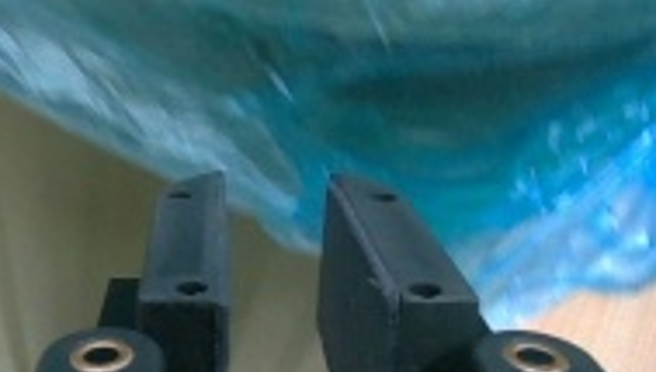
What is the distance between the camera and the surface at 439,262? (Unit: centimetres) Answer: 8.5 centimetres
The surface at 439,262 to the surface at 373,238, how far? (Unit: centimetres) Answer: 0.8 centimetres
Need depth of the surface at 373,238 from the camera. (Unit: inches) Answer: 3.5 inches
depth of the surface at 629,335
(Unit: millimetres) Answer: 341 millimetres
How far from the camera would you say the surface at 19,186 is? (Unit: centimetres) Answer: 14.7 centimetres
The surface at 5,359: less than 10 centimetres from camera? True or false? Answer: False
